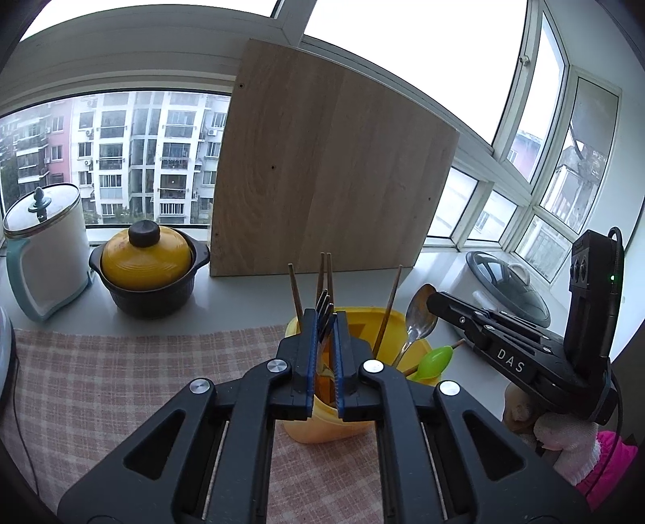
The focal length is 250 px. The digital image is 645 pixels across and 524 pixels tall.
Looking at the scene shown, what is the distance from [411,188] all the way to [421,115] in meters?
0.178

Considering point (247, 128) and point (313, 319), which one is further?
point (247, 128)

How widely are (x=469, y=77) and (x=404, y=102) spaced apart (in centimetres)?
43.9

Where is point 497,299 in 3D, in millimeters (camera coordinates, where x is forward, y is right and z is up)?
(381, 330, -86)

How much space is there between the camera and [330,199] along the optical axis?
1.515 feet

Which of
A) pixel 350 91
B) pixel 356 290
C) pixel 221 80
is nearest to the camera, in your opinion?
pixel 221 80

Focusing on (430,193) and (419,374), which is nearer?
(419,374)

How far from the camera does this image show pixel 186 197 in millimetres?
459

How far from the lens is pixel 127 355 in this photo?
0.766 ft

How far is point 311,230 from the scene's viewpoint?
1.565ft

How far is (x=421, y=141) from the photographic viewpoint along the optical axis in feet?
1.614

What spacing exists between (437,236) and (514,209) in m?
0.837

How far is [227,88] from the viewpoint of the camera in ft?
1.083

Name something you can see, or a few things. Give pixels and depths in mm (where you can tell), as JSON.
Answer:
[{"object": "metal spoon", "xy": [420, 317], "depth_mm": 203}, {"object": "fork", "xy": [325, 307]}, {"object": "green spoon", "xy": [437, 356], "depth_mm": 203}, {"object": "checked cloth", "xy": [121, 383]}]

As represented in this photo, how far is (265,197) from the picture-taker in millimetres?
401

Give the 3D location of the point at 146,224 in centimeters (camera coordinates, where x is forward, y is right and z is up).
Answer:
(28.7, -25.1, 4.2)

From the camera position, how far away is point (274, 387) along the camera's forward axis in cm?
7.1

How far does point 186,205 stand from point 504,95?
1.181 metres
